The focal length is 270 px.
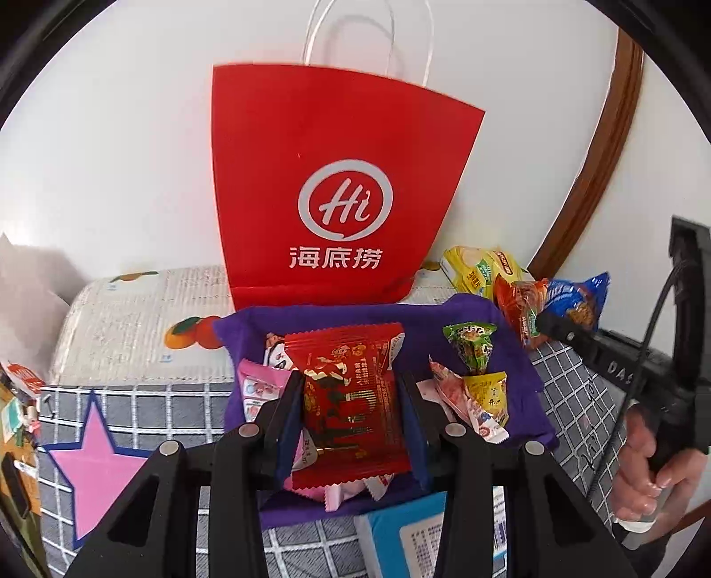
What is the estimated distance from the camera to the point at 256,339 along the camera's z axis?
0.857ft

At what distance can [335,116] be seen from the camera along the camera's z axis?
16.4 cm

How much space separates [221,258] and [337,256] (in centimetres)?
19.4

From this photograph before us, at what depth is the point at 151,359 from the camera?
0.245 m

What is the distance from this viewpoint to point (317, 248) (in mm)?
262

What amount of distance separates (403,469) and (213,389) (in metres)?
0.214

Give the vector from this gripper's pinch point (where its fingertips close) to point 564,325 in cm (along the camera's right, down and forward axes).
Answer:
(15.5, -2.3, 2.4)

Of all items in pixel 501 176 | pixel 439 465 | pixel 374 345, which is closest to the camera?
pixel 439 465

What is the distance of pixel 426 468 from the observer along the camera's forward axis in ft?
0.219

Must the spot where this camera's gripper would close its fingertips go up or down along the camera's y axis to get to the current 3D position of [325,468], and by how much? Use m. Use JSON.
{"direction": "down", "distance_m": 0.031}

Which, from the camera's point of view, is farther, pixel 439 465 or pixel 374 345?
pixel 374 345

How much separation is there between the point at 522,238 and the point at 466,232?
19.1 centimetres

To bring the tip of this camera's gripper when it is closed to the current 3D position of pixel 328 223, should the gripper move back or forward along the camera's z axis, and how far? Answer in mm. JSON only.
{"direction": "forward", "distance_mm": 109}

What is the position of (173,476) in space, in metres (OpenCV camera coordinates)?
(-0.049, 0.046, 0.052)

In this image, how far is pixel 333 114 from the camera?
0.532 feet

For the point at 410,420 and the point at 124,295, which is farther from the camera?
the point at 124,295

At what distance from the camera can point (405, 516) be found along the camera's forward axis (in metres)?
0.151

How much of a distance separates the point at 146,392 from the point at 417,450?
274 millimetres

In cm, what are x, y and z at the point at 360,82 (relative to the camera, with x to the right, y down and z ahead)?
(0.6, -16.2, 14.6)

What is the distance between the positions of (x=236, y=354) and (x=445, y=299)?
0.313 metres

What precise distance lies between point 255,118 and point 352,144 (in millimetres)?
77

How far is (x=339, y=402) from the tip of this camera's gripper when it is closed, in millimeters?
30

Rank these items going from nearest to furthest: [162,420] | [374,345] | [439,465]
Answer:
1. [439,465]
2. [374,345]
3. [162,420]

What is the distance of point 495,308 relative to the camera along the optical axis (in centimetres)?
35.0

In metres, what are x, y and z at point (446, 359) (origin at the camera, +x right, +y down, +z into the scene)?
(0.120, 0.064, 0.324)

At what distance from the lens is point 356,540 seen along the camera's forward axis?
0.572 ft

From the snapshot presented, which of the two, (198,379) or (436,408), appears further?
(198,379)
